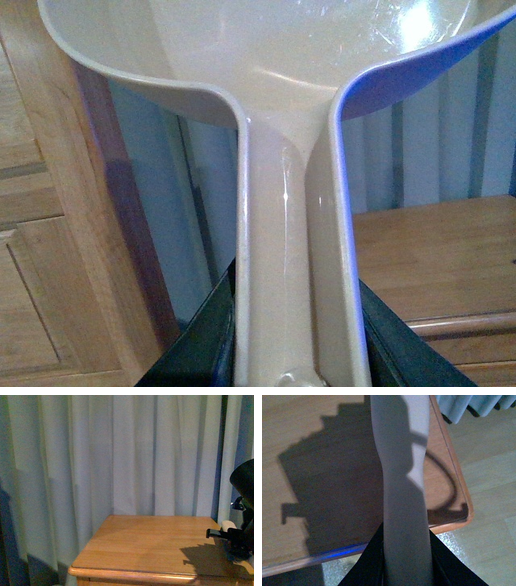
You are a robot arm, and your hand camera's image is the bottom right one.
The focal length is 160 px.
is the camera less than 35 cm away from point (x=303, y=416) Yep.
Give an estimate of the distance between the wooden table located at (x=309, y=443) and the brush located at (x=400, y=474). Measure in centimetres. Somewhere around 12.5 cm.
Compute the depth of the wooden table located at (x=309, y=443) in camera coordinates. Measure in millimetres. The camera is 161 mm from the wooden table located at (x=309, y=443).
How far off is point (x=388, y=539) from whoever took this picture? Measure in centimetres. About 7.4 cm from the camera.
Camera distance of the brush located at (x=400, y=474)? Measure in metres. Depth: 0.082 m.
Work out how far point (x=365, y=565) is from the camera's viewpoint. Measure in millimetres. It's roughly 65 mm from the lens.
